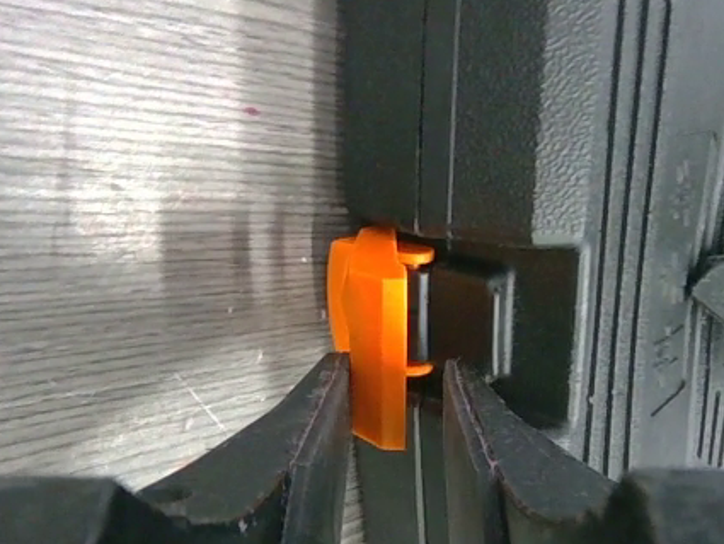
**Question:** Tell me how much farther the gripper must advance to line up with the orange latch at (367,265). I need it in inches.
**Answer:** 0.5 inches

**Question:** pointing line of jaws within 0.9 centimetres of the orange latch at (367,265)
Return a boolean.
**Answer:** false

